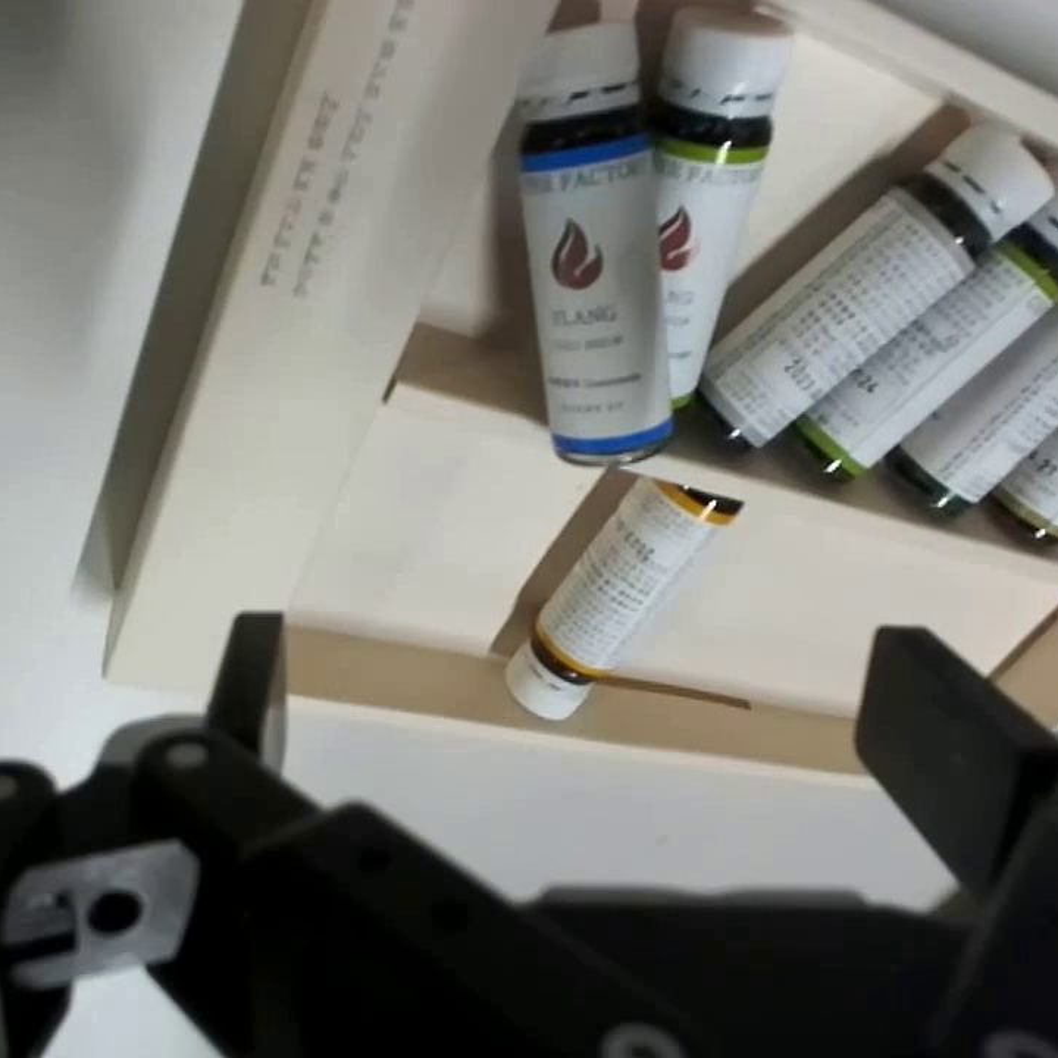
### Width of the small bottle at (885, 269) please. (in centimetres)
2 centimetres

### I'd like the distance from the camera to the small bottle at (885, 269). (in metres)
0.22 metres

